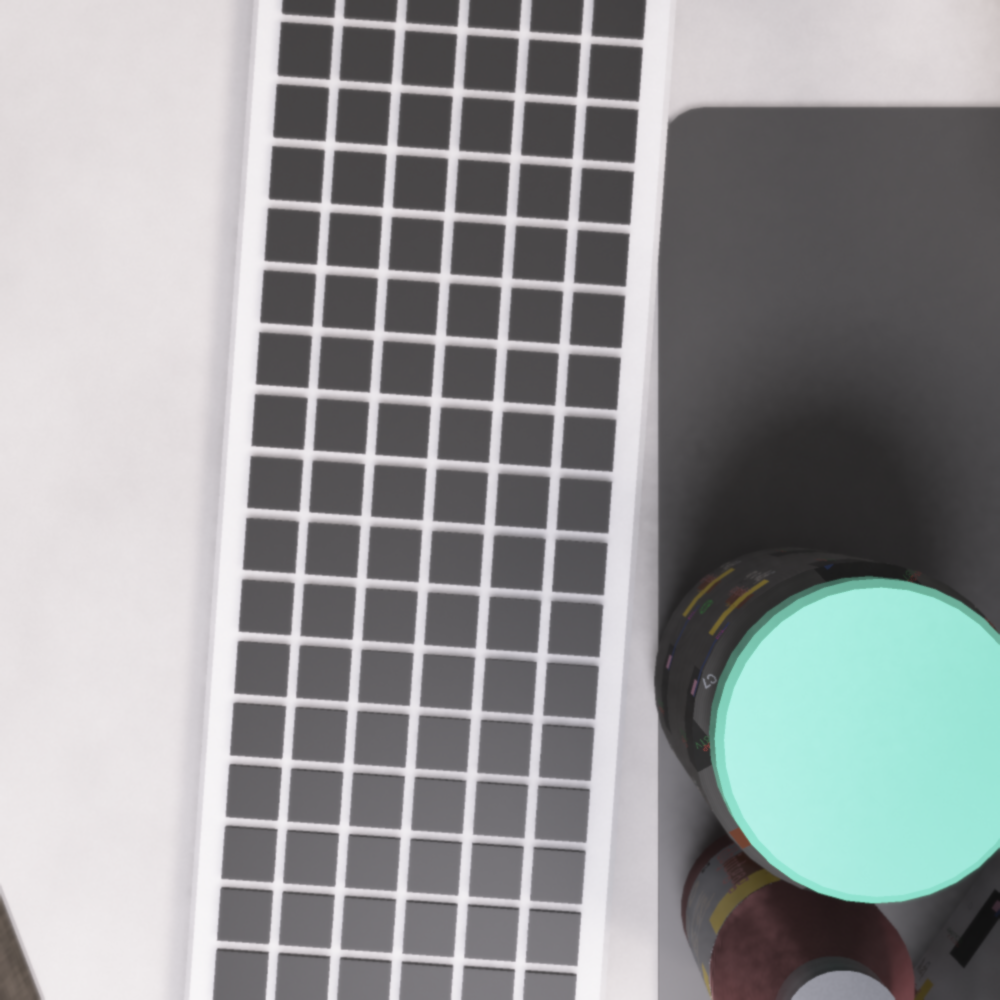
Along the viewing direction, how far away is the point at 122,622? Along the camera's viewing axis, the point at 122,622 is 21.5 inches out.
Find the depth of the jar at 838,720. Looking through the camera, the jar at 838,720 is about 16.2 inches away.
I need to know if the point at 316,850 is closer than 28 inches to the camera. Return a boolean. true
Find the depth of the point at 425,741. The range from the camera to the point at 425,741 is 20.8 inches.
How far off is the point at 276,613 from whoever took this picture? The distance from the camera to the point at 276,613 is 20.8 inches.
